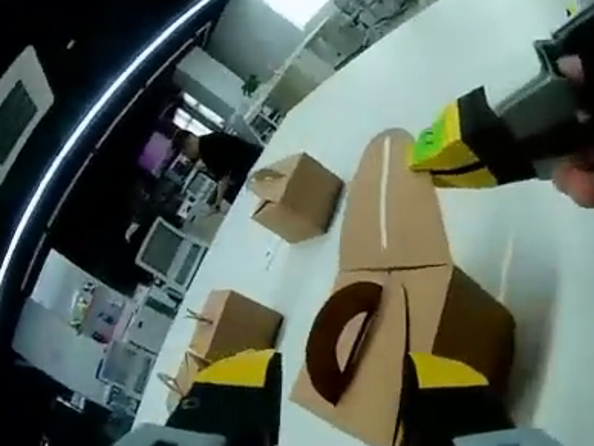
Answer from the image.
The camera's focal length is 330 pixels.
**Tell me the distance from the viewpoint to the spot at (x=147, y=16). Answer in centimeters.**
295.2 cm

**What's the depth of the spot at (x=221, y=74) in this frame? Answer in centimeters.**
592.7 cm

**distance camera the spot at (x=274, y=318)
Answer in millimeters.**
427 mm

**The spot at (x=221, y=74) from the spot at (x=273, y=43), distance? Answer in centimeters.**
127.7 cm

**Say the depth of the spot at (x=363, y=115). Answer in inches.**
22.9 in

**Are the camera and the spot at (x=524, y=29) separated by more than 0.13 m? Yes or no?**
Yes

